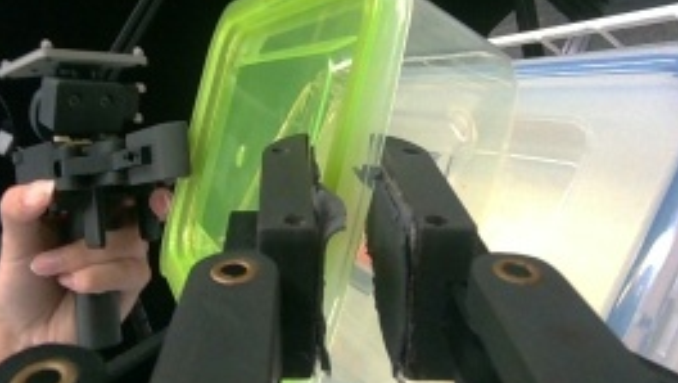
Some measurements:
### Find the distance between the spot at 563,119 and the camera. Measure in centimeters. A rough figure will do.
15 cm

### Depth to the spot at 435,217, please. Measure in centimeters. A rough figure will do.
8 cm

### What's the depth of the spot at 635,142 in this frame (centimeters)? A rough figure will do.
13 cm

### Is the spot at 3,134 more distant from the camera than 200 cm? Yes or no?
no

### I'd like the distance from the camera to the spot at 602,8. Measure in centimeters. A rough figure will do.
155 cm

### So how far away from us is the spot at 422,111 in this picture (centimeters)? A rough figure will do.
16 cm

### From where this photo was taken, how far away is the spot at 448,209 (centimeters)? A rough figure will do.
8 cm

